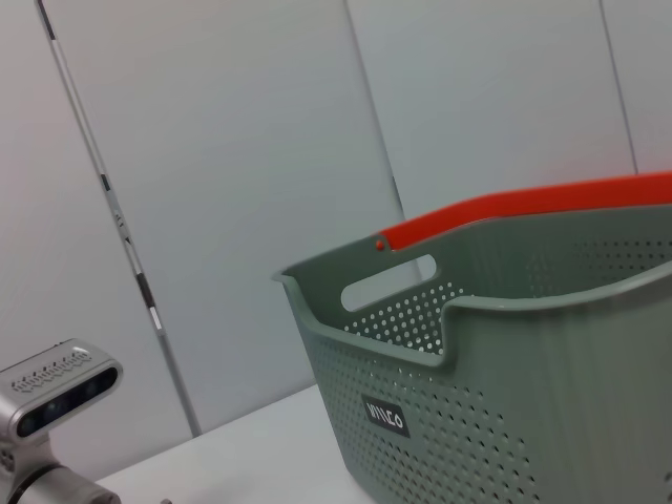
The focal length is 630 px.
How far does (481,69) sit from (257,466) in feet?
1.534

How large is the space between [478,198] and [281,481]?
0.336 meters

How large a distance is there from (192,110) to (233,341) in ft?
0.945

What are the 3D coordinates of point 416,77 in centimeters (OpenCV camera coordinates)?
(8.7, -21.0, 75.5)

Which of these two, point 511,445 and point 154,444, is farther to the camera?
point 154,444

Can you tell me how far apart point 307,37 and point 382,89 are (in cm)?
11.6

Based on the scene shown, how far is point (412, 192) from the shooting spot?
2.754 feet

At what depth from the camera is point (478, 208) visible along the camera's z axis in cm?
64.4

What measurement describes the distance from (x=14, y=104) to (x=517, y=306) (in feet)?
2.082

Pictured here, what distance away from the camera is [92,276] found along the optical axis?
0.740m

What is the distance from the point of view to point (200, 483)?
2.136ft

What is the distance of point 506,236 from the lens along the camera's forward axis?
62.9 cm

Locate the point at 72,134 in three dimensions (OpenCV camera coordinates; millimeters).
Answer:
(-303, -134, 722)

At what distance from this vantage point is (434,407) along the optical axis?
0.366 meters

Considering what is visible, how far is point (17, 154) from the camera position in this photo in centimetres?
70.4

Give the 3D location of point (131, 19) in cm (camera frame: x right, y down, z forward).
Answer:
(-24.1, -26.9, 73.4)

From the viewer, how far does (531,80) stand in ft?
2.001

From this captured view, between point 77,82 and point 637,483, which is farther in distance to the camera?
point 77,82

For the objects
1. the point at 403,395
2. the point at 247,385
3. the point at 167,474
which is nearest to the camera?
the point at 403,395

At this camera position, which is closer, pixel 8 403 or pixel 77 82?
pixel 8 403

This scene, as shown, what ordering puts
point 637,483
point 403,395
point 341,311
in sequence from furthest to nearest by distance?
point 341,311, point 403,395, point 637,483

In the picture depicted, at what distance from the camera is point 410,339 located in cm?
63.0
